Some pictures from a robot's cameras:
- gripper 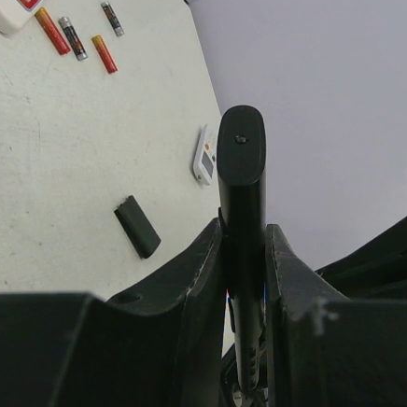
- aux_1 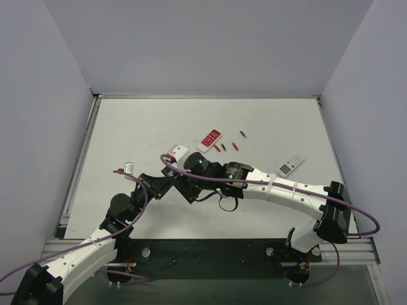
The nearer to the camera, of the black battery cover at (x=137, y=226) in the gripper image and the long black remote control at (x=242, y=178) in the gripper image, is the long black remote control.
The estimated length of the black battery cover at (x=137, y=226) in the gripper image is 62 mm.
